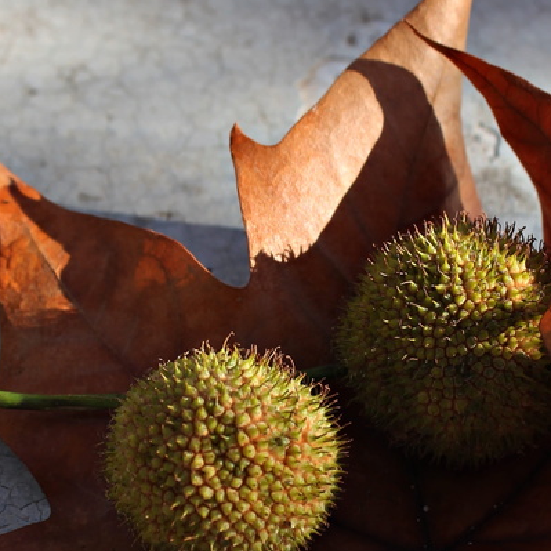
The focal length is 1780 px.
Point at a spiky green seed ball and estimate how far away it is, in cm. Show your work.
Location: (456, 341)
Endpoints: (442, 220), (474, 463)
Apparent size = √((474 − 442)² + (463 − 220)²) = 245 px
True size ≈ 3.1 cm
Distance from the camera = focal length × true size ÷ apparent size = 1780 × 3.1 ÷ 245 = 22.5 cm
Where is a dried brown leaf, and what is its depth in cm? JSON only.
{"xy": [296, 305], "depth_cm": 24.8}
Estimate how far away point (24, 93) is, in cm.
31.5
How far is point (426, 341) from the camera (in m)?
0.225
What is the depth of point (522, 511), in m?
0.231
